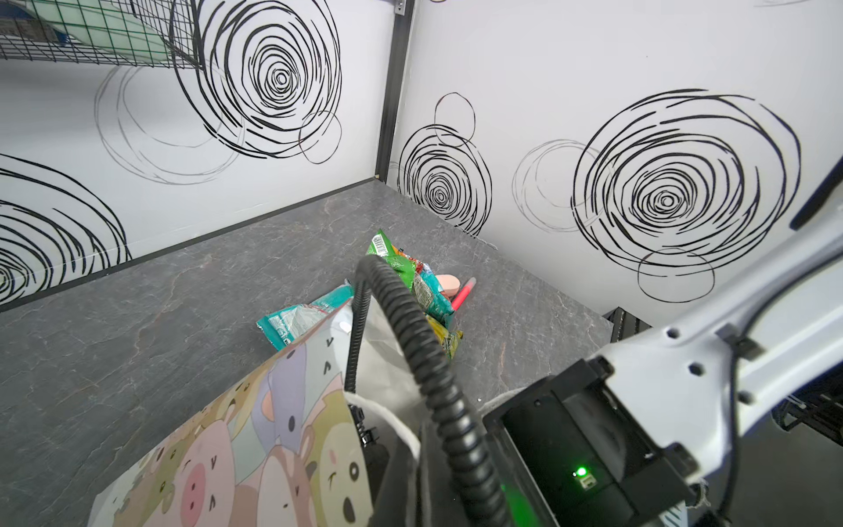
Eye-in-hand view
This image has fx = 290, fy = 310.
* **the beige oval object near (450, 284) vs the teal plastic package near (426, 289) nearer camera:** The teal plastic package
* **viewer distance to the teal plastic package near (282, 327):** 39.6 cm
